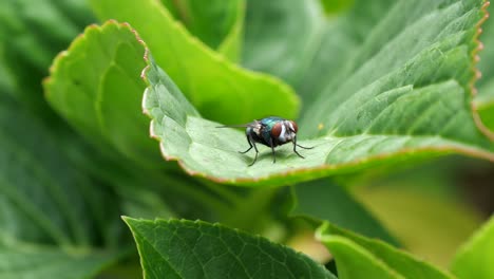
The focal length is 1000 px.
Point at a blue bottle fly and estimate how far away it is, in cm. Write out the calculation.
Position in the image: (270, 134)
Edges: (219, 127), (312, 147)
Apparent size = √((312 - 219)² + (147 - 127)²) = 95 px
True size ≈ 1.2 cm
Depth = focal length · true size / apparent size = 1000 · 1.2 / 95 = 12.6 cm
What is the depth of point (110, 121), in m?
0.13
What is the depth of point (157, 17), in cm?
12.7
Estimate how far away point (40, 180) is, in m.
0.15
